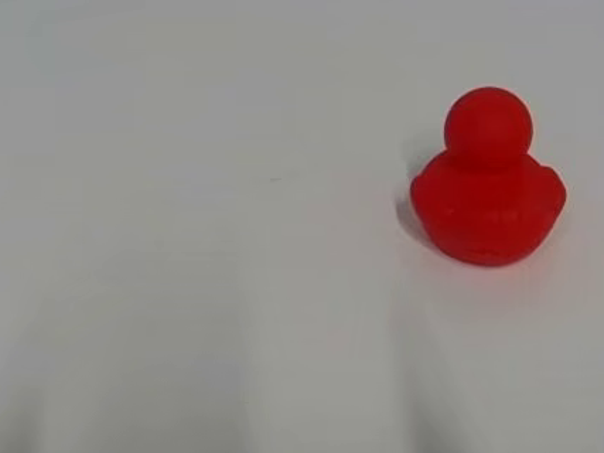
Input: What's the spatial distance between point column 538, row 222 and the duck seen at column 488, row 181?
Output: 19 millimeters.
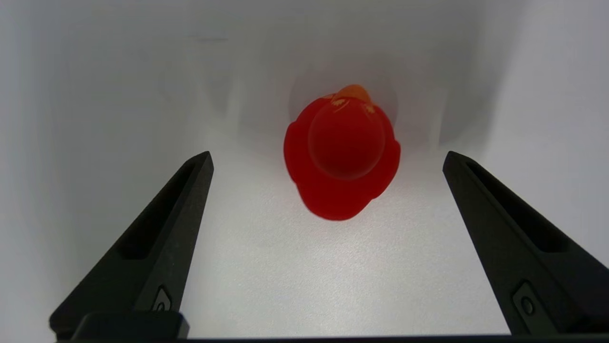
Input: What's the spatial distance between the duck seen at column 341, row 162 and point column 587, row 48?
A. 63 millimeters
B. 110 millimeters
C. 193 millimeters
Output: B
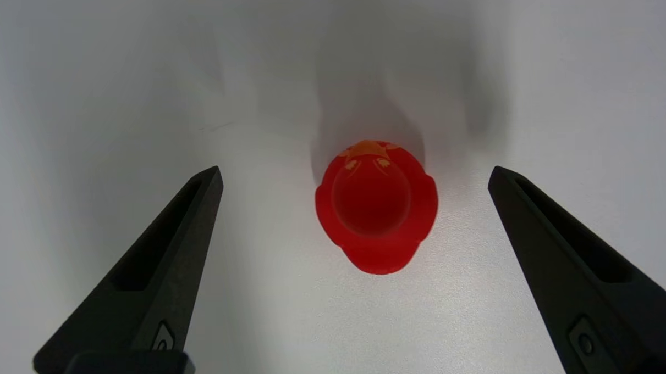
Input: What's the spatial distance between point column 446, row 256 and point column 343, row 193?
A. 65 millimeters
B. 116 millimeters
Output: A
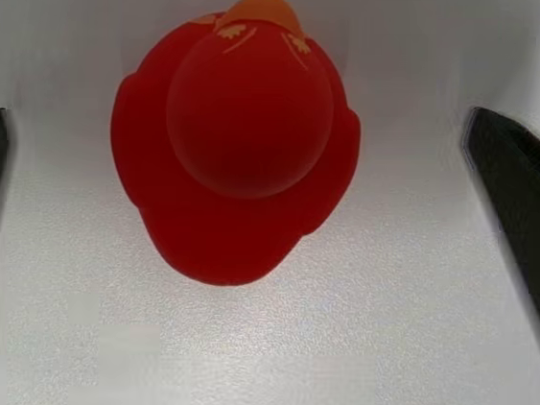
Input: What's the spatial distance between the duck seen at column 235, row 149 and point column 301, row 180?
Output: 19 millimeters.
